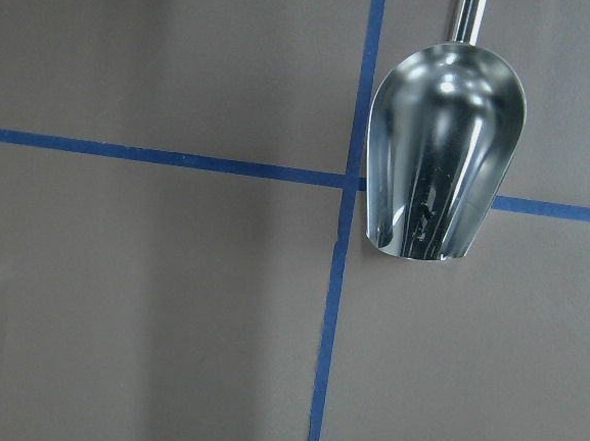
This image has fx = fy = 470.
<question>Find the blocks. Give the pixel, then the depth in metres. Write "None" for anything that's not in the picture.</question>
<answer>None</answer>
<question>At which pixel can you see the metal scoop, and how far away, in metres? Write "None" for anything that's not in the picture.</question>
<answer><444, 149>, 0.312 metres</answer>
